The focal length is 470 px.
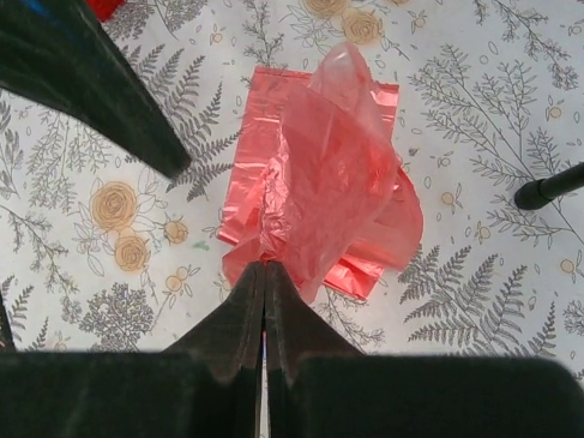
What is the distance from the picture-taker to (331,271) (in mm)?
334

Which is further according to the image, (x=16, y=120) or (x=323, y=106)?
(x=16, y=120)

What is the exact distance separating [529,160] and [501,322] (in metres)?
0.113

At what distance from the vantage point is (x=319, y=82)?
16.7cm

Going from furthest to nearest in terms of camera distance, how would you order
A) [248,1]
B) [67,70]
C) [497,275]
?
[248,1] > [497,275] > [67,70]

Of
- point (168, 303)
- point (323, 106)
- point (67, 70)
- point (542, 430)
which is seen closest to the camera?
point (542, 430)

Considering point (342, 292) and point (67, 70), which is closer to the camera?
point (67, 70)

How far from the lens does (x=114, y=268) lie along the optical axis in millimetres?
359

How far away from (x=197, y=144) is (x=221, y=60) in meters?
0.072

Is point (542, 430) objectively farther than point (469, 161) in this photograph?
No

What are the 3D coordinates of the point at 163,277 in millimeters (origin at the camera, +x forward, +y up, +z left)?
(353, -44, 97)

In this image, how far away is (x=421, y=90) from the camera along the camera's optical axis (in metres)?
0.351

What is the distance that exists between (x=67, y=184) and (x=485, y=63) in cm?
33.7

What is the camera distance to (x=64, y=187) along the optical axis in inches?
14.77

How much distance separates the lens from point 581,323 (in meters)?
0.314

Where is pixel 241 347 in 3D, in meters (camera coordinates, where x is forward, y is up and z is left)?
(0.083, -0.022, 0.009)

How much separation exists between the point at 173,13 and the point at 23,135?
16.4 centimetres

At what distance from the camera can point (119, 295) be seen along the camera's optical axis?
13.99 inches

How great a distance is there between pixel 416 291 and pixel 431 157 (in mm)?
95

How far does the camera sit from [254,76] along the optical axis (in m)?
0.369

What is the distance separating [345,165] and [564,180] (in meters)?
0.187

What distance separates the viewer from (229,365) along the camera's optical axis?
72 mm

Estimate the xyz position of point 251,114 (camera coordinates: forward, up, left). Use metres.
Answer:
(0.364, 0.081, 0.032)
